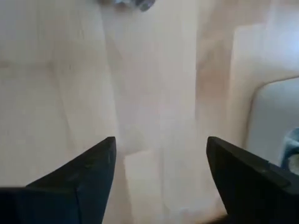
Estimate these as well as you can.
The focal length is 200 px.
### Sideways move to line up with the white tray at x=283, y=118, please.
right: 153mm

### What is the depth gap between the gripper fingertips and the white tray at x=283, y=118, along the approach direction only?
123mm

